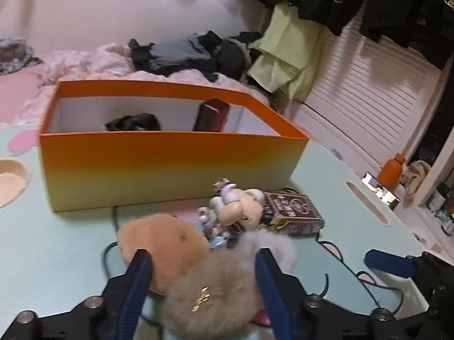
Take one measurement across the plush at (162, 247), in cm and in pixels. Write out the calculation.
True size ~ 3.6 cm
Opposite edges: (136, 219), (185, 271)
Apparent size = sqrt((185 - 136)**2 + (271 - 219)**2) = 71 px
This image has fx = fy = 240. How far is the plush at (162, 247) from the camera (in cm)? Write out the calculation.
Distance = focal length * true size / apparent size = 240 * 3.6 / 71 = 12.2 cm
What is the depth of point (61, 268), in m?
0.121
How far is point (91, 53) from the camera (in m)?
0.802
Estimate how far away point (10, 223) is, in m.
0.131
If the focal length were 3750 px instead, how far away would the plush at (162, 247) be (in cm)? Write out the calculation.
Distance = focal length * true size / apparent size = 3750 * 3.6 / 71 = 190.1 cm
